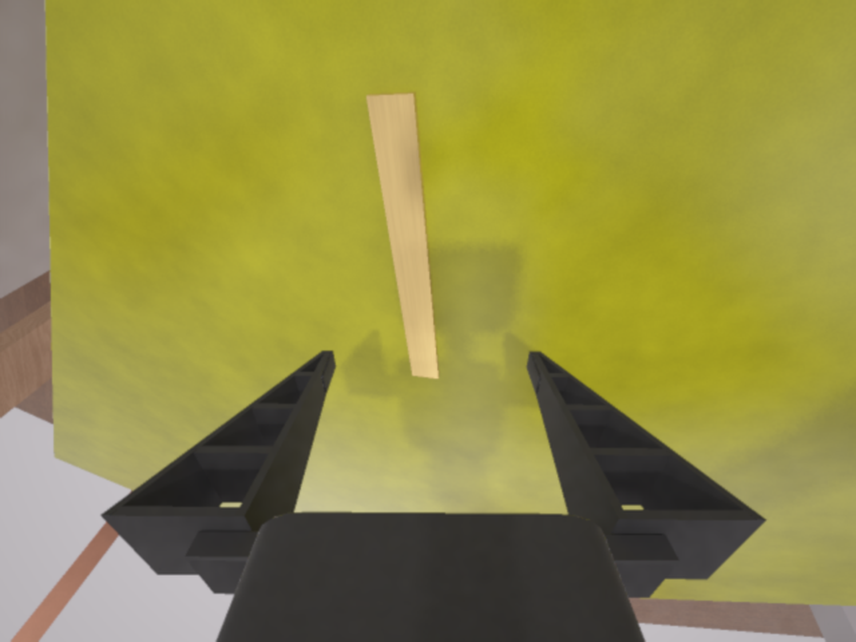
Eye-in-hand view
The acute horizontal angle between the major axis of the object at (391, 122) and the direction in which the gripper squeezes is 86°.
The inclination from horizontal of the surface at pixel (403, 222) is 0°.
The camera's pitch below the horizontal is 45°.
